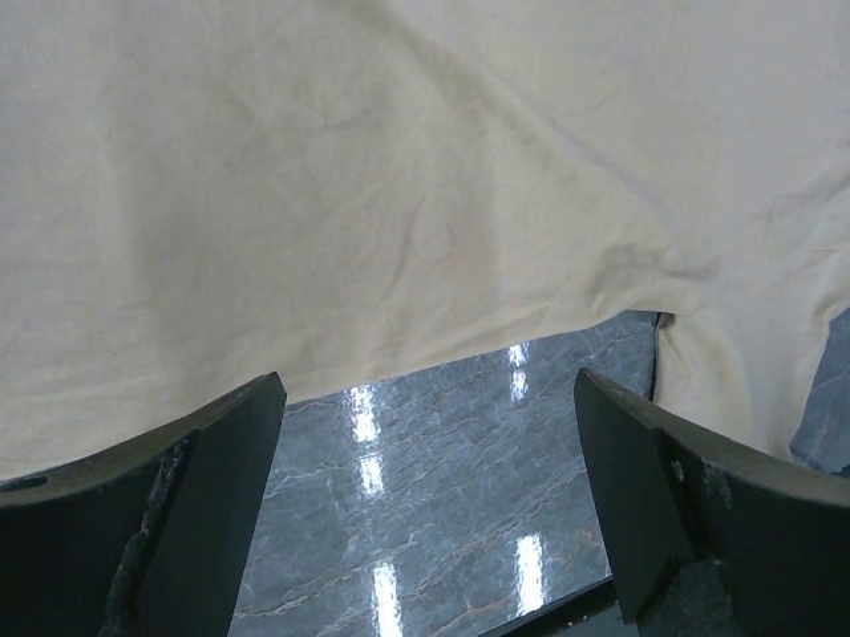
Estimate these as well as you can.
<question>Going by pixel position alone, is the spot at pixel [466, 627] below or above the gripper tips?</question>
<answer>below</answer>
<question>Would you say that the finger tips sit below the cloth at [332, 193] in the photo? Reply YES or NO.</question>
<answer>YES</answer>
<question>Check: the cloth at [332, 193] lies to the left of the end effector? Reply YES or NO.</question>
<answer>YES</answer>
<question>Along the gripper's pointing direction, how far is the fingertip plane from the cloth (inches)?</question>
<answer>4.0 inches</answer>
